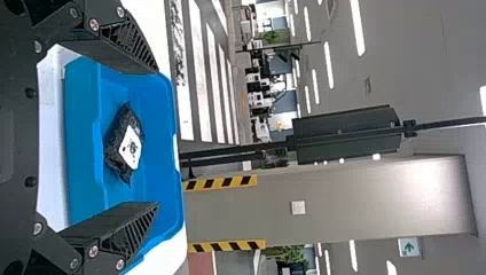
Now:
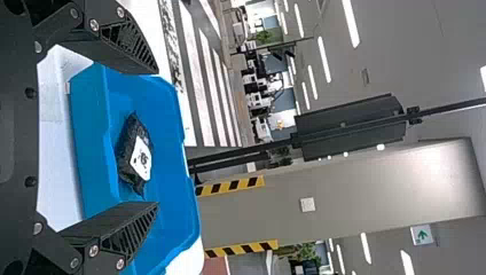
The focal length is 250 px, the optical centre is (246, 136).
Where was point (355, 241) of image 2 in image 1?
[344, 247]
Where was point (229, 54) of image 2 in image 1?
[235, 51]
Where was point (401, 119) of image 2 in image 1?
[397, 131]
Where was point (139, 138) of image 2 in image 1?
[130, 127]
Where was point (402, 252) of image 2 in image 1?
[388, 262]
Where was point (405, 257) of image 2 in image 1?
[390, 267]
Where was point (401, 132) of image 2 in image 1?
[396, 144]
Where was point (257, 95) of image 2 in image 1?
[259, 95]
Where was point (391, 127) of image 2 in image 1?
[386, 138]
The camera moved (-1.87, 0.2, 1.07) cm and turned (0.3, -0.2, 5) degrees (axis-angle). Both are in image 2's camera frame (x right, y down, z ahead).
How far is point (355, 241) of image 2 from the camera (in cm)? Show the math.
Same point in image 1: (344, 247)
Lens distortion: small
With the camera's turn undone = (344, 247) rotated by (-0.3, 0.2, -5) degrees = (355, 240)
Parallax in y = 240 - 241 = -1 px, too small to triangulate
Depth by eye: about 569.1 cm
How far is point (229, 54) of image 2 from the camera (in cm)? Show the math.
Same point in image 1: (235, 51)
Lens distortion: small
With the camera's turn undone = (235, 51) rotated by (-0.3, 0.2, -5) degrees = (229, 54)
Parallax in x = 229 - 229 = 0 px, too small to triangulate
Depth by eye: about 709.8 cm
